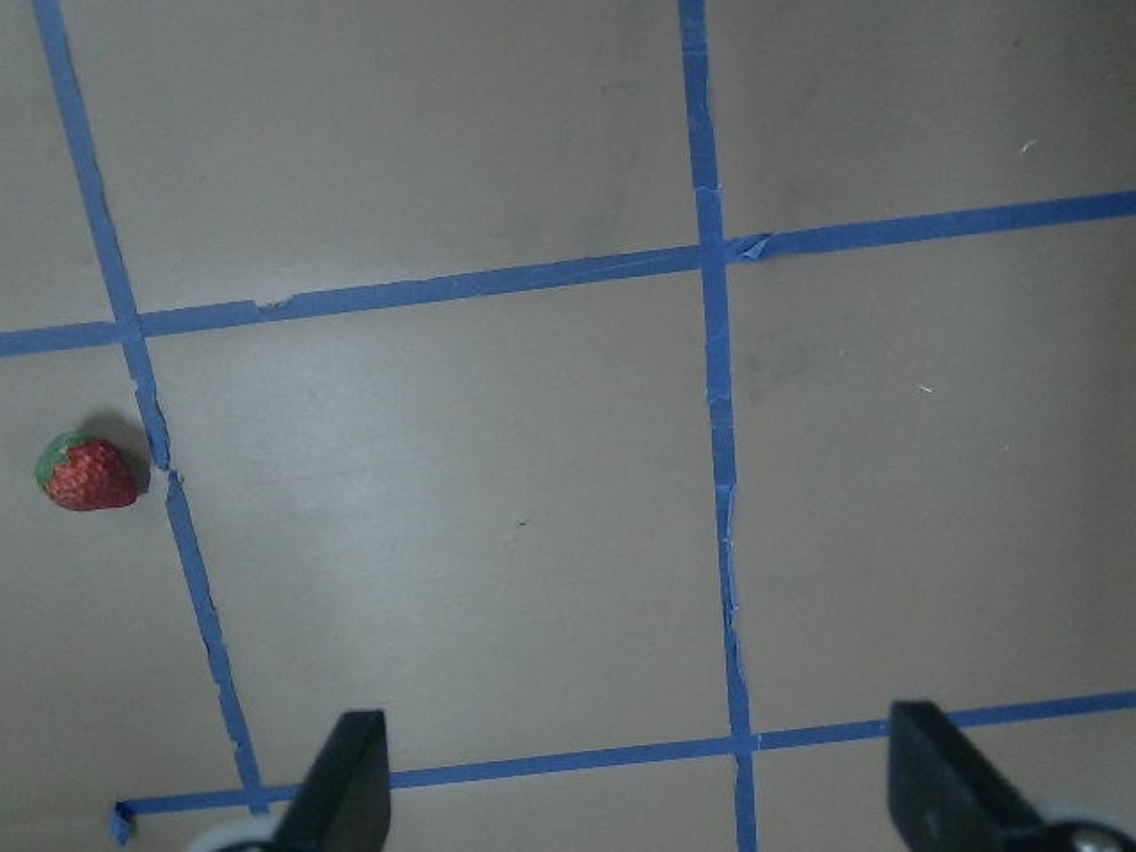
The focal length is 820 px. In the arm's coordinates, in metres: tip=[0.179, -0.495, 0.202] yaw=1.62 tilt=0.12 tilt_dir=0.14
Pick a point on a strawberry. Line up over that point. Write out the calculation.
Strawberry: pixel (84, 474)
Where the gripper would land: (596, 457)
Gap right in the picture ≈ -0.206 m
Gap up in the picture ≈ 0.006 m (measured in the arm's xy plane; from this camera angle, the point appears below the landing spot)
Picture right, in the arm's axes = (cos(yaw), sin(yaw)) = (cos(1.62), sin(1.62)) = (-0.049, 0.999)
Picture up, in the arm's axes = (-sin(yaw), cos(yaw)) = (-0.999, -0.049)
Move = gap right · picture right + gap up · picture up = -0.206 · (-0.049, 0.999) + 0.006 · (-0.999, -0.049) = (0.004, -0.206) m
New position = tip + move = (0.179, -0.495) + (0.004, -0.206) = (0.183, -0.701) m
Distance to move = √(0.004² + (-0.206)²) = 0.206 m
Lined up already (within 0.02 m)? 0.206 ≥ 0.02, so no
